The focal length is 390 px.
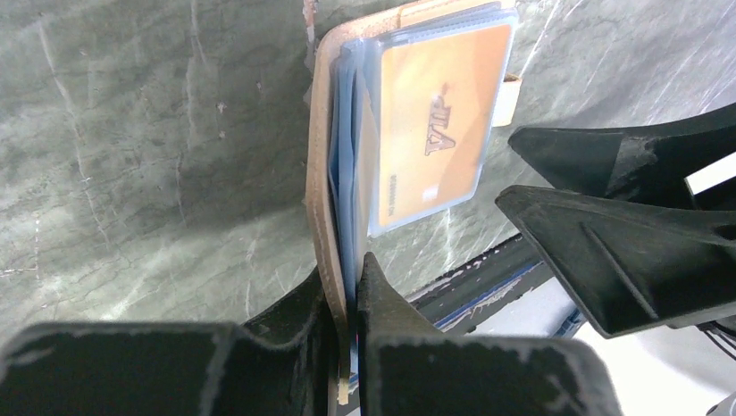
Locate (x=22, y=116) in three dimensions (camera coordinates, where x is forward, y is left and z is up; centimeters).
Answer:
(9.1, 8.2, 2.2)

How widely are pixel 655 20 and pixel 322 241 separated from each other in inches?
10.74

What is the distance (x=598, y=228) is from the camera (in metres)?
0.161

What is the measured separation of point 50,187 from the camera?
103 millimetres

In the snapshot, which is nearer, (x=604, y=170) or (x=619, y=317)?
(x=619, y=317)

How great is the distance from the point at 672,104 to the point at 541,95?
235 mm

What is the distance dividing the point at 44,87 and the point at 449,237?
214 mm

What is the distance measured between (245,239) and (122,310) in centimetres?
4.9

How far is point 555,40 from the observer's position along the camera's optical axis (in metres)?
0.195

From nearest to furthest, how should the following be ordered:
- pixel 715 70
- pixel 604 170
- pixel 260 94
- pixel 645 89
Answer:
pixel 260 94
pixel 604 170
pixel 645 89
pixel 715 70

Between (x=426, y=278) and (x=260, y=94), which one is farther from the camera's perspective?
(x=426, y=278)

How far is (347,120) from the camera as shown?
0.410 feet

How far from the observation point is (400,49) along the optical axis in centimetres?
12.8

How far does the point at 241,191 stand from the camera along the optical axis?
0.139 meters

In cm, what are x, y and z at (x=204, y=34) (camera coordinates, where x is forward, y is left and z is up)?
(10.3, 4.4, 4.7)

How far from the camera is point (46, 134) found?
96 millimetres

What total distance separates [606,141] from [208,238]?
200 millimetres

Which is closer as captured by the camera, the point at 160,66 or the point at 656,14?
the point at 160,66

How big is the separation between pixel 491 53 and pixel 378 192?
0.071 meters

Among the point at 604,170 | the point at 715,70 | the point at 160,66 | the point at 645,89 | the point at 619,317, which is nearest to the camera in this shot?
the point at 160,66

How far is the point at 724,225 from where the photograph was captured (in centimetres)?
13.9

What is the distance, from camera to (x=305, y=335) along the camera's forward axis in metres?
0.070

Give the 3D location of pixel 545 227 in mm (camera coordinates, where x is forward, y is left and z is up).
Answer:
(170, -78, -8)
